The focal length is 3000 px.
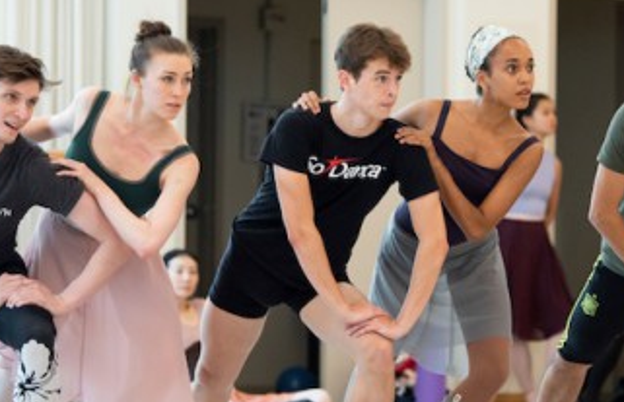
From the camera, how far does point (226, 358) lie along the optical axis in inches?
338

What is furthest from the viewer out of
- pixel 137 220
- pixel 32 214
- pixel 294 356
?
pixel 294 356

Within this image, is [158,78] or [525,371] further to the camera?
[525,371]

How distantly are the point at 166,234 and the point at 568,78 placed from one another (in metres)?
11.7

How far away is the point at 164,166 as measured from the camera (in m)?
8.51

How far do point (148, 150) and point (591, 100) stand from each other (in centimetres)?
1115

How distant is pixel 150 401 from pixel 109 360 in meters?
0.19

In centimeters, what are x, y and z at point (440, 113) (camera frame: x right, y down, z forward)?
(37, -26, 875)

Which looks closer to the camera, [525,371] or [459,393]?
[459,393]

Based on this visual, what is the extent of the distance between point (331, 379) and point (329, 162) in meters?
7.23

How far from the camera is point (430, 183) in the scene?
8308mm

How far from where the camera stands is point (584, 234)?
64.0 ft

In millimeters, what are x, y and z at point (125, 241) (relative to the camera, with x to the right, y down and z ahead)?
(-513, 112, 8265)

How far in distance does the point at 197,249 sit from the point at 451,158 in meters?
10.7

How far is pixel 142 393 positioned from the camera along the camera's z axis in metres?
8.58

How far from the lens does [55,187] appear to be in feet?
26.7

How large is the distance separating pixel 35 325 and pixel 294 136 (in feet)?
2.85

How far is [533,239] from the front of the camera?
15277 millimetres

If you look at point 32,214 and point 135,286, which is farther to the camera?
point 32,214

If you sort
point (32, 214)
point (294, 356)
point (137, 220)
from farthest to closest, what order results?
point (294, 356) > point (32, 214) > point (137, 220)

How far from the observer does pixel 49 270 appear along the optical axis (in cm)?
859

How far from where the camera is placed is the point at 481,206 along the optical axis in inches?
339

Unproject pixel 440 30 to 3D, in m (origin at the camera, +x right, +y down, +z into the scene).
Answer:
(0.67, -0.89, 15.63)
